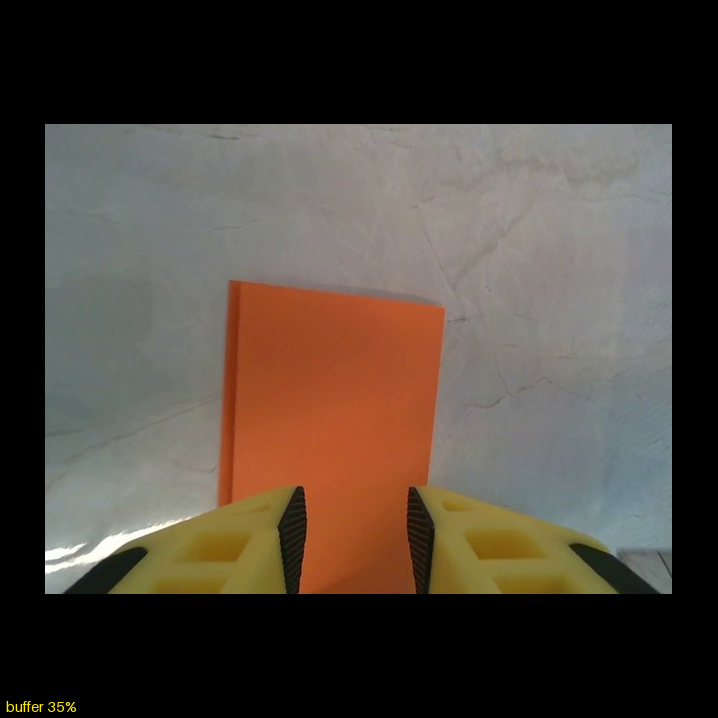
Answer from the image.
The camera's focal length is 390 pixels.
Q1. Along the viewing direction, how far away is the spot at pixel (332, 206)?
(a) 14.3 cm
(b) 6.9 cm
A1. a

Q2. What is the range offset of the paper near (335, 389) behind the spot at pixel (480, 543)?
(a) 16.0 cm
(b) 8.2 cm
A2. b

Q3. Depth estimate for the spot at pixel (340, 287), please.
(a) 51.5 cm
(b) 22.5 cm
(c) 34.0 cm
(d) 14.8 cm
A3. d

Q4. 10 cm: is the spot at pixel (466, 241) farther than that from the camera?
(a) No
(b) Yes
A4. b

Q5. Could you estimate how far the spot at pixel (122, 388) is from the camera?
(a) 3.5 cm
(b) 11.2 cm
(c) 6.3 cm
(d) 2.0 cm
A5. b

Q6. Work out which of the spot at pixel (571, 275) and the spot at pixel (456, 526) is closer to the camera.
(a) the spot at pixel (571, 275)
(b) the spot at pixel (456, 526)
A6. b

